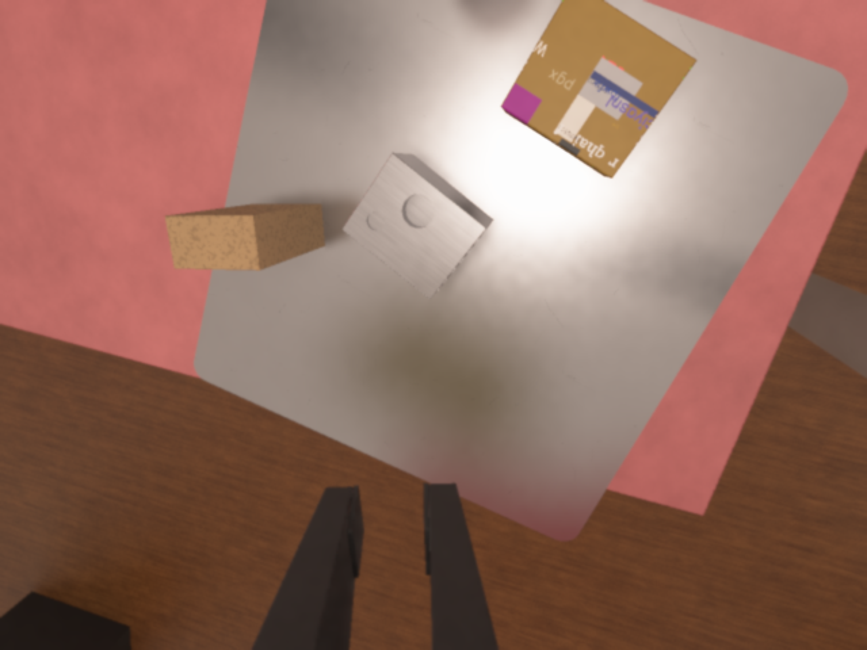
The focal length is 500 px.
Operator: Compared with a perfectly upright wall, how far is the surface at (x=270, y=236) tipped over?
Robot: Roughly 0°
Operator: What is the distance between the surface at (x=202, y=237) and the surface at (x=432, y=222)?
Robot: Roughly 5.9 inches
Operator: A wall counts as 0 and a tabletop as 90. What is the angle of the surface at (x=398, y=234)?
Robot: Roughly 90°
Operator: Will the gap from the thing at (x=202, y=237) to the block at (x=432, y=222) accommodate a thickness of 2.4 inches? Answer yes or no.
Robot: No
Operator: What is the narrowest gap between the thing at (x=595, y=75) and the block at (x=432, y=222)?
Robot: Roughly 2.5 inches
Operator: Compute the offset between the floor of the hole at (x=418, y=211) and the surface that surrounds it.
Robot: Roughly 0.4 inches
